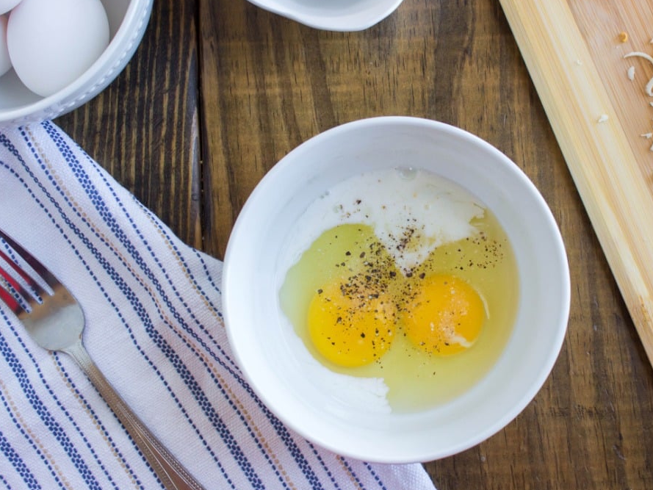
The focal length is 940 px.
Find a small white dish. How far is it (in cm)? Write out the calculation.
Location: (283, 347)
Edges: (225, 318), (566, 262)
Size in the image = √((566 - 225)² + (318 - 262)²) = 346 px
Real size ≈ 14.3 cm
Depth = focal length · real size / size in the image = 940 · 14.3 / 346 = 38.8 cm
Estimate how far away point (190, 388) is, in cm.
42.4
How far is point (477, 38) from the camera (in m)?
0.441
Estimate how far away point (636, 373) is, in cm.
43.6
